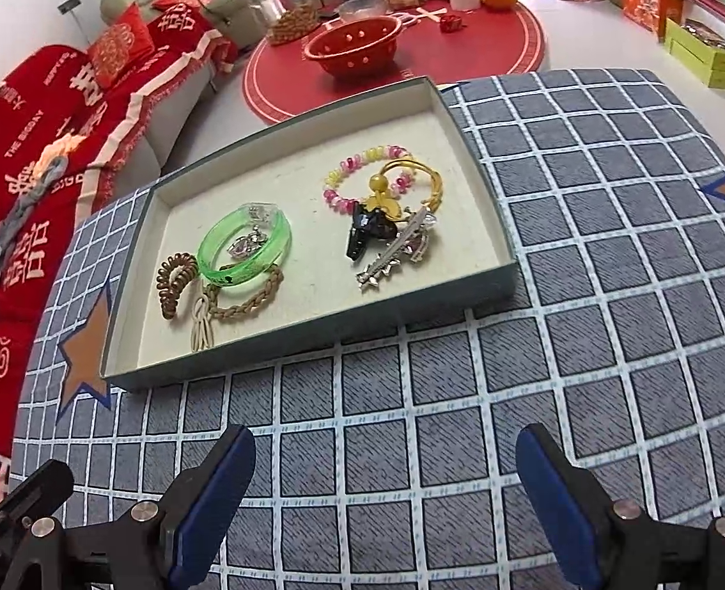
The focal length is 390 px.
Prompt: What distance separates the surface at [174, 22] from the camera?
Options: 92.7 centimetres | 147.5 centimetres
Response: 147.5 centimetres

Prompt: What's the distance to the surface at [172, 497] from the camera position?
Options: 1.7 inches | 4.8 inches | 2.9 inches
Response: 2.9 inches

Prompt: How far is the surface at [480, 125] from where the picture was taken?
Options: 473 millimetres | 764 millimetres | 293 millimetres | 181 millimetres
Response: 293 millimetres

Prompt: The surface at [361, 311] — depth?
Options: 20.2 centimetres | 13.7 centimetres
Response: 20.2 centimetres

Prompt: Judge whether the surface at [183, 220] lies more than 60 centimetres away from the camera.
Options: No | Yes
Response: No

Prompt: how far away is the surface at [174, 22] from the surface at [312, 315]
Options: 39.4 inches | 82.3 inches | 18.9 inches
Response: 82.3 inches

